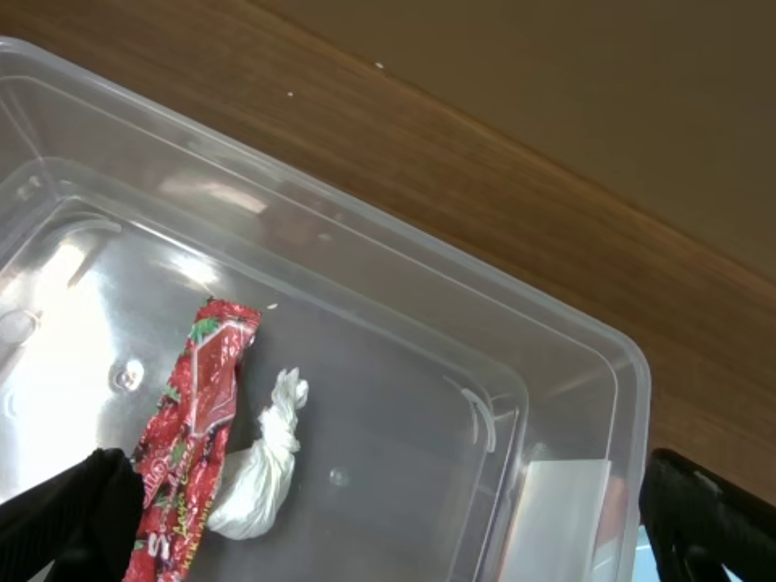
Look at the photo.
Relative to the jaws, the side-to-side position of the white scrap is 6 cm left.
The crumpled red wrapper appears at a camera distance of 24 cm.
The forward distance from the fingertips along the gripper's pointing direction to the white scrap is 11 cm.
Seen from the wrist camera, the crumpled red wrapper is offset from the fingertips by 9 cm left.
